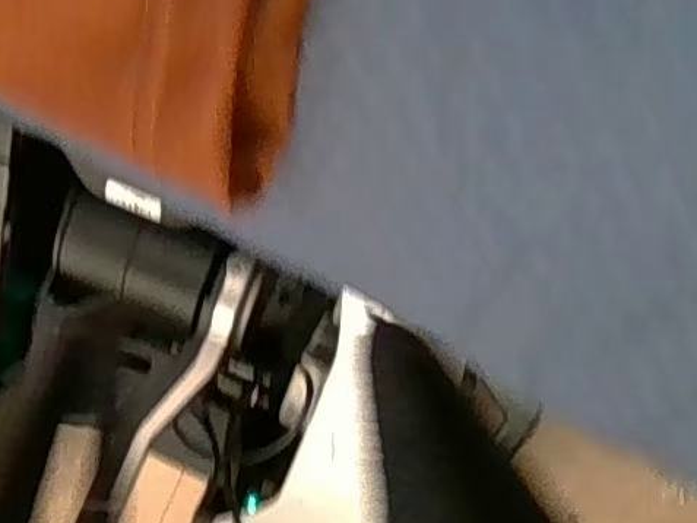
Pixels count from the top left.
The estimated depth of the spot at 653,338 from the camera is 7.9 inches.
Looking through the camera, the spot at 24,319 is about 29.3 inches away.
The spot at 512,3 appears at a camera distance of 6.5 inches.
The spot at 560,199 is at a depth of 7.3 inches.
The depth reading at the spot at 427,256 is 8.0 inches.
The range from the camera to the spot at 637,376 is 8.2 inches.
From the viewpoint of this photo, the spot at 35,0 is 7.1 inches away.
